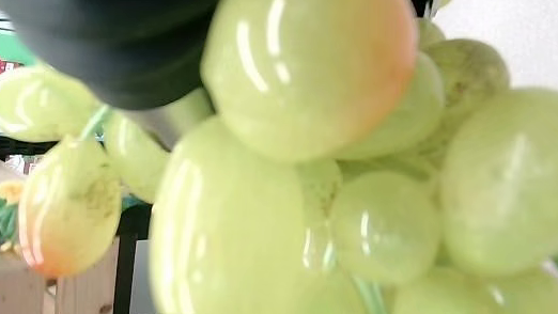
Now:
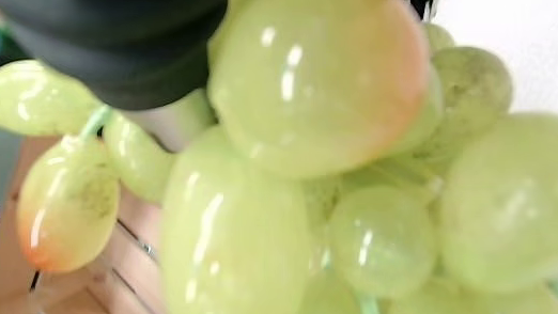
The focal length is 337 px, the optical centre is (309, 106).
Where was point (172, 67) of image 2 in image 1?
on the gripper
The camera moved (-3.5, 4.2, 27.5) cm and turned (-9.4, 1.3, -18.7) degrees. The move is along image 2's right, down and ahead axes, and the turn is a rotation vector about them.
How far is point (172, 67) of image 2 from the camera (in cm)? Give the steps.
In image 1: it moves with the camera, so can't triangulate
Estimated depth ~ 6.3 cm
